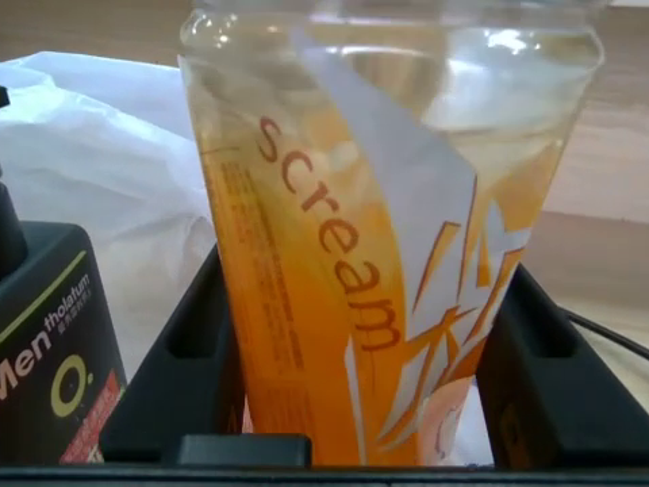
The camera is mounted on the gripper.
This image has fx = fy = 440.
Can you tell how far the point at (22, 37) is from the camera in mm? roughly 370 mm
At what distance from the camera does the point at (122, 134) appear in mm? roughly 171 mm
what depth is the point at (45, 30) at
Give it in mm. roughly 364 mm
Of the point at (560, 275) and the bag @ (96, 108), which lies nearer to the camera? the bag @ (96, 108)
